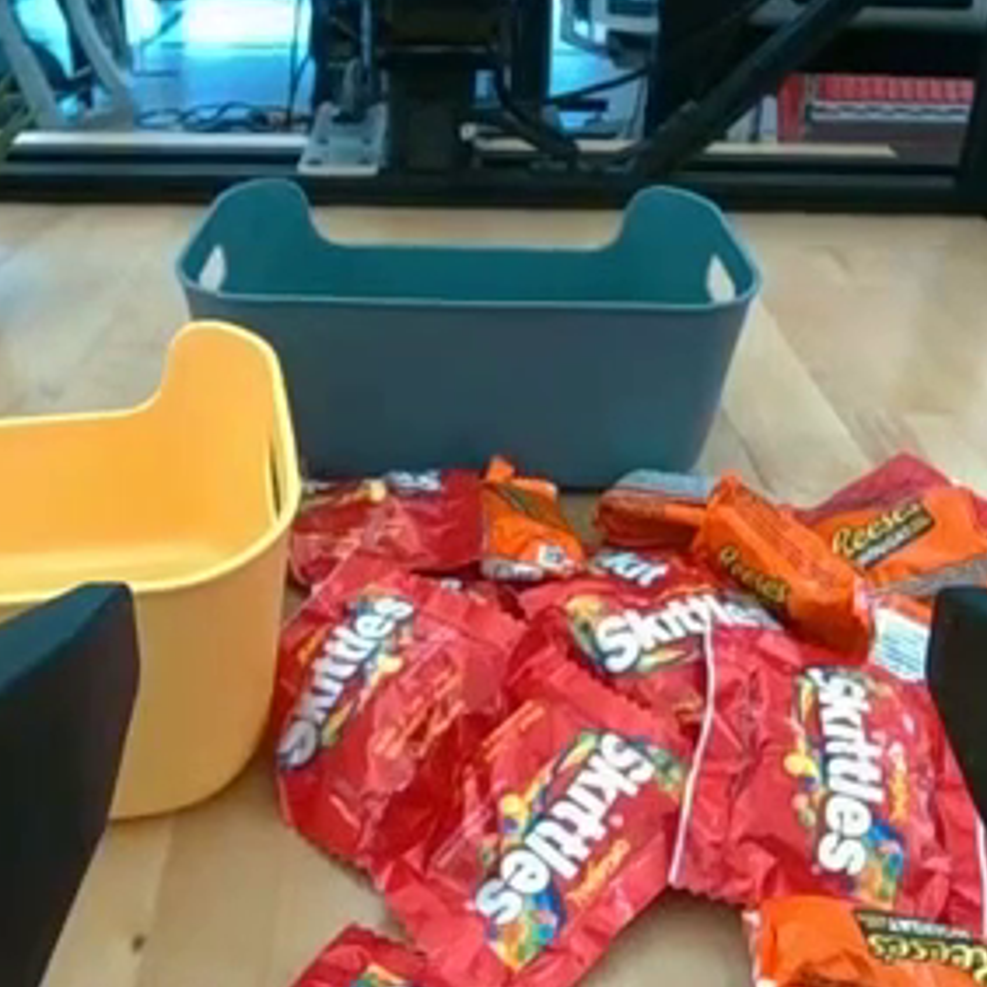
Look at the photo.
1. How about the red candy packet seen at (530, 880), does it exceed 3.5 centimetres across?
yes
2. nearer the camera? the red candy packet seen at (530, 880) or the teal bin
the red candy packet
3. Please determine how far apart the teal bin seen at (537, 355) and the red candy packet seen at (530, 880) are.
18 centimetres
